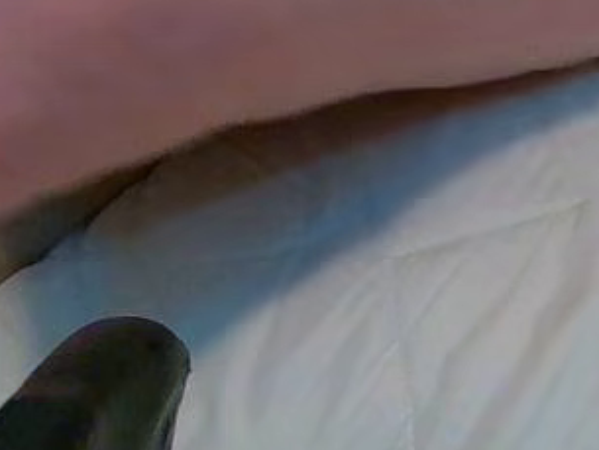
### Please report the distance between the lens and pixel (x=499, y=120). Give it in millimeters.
379 mm.

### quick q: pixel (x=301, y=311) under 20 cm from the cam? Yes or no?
No.

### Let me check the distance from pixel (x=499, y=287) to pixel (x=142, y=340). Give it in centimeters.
22.0 cm.

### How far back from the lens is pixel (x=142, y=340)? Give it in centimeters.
9.9 cm.

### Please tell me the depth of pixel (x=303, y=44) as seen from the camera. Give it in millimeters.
293 mm.

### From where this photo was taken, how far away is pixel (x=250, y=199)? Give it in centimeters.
37.4 cm.

